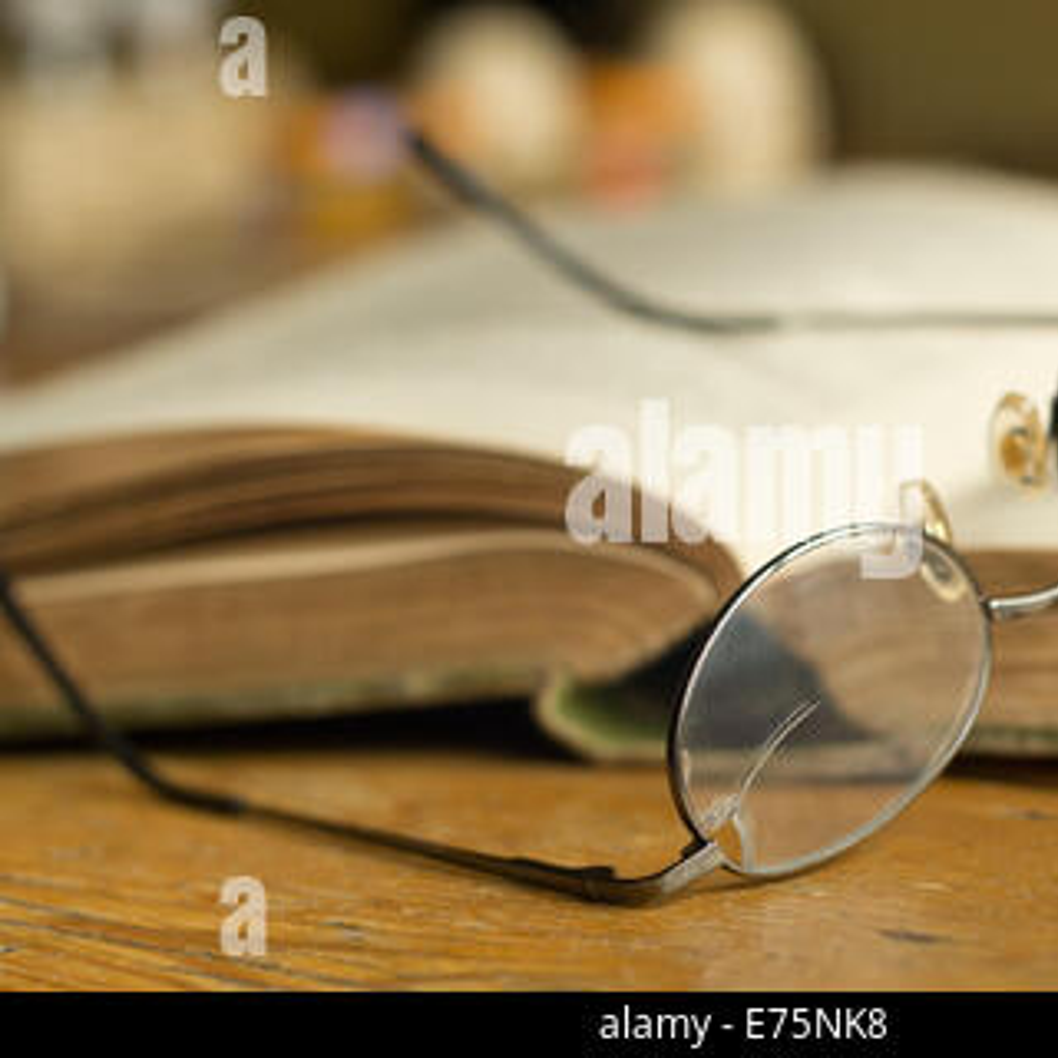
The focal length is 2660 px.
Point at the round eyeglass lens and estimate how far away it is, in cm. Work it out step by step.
Pixel: (828, 695)
Edges: (719, 841), (943, 547)
Apparent size = sqrt((943 - 719)^2 + (841 - 547)^2) = 370 px
Actual size ≈ 4.0 cm
Distance = focal length * actual size / apparent size = 2660 * 4.0 / 370 = 28.8 cm
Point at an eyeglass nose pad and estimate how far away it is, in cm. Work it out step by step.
Pixel: (937, 530)
Edges: (917, 481), (950, 600)
Apparent size = sqrt((950 - 917)^2 + (600 - 481)^2) = 123 px
Actual size ≈ 1.4 cm
Distance = focal length * actual size / apparent size = 2660 * 1.4 / 123 = 30.3 cm
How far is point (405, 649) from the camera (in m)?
0.319
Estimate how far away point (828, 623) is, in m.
0.288
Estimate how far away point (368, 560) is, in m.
0.321
